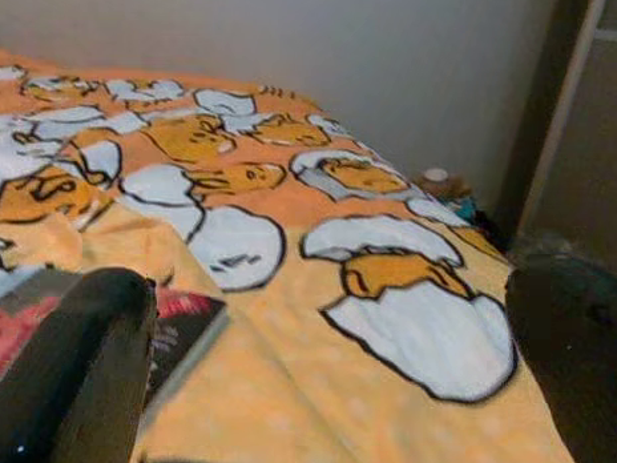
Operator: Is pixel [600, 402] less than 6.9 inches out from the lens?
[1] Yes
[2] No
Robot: 1
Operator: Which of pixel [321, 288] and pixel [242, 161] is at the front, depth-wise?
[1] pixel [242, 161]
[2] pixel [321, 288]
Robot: 2
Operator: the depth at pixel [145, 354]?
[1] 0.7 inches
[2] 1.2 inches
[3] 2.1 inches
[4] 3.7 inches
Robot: 4
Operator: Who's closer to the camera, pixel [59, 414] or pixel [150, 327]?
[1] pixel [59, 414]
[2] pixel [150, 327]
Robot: 1
